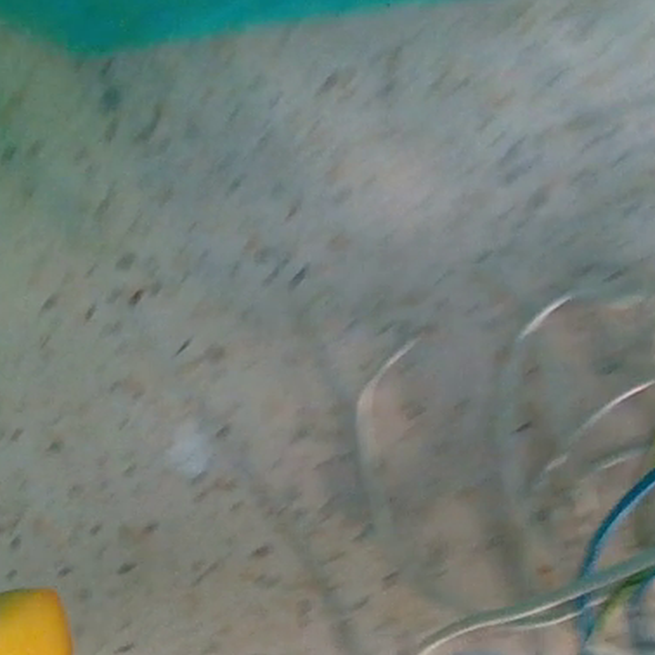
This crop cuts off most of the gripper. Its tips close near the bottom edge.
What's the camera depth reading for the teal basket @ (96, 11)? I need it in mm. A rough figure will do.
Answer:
128 mm
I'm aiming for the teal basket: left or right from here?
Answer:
left
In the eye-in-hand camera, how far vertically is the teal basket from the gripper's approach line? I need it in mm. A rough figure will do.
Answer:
up: 78 mm
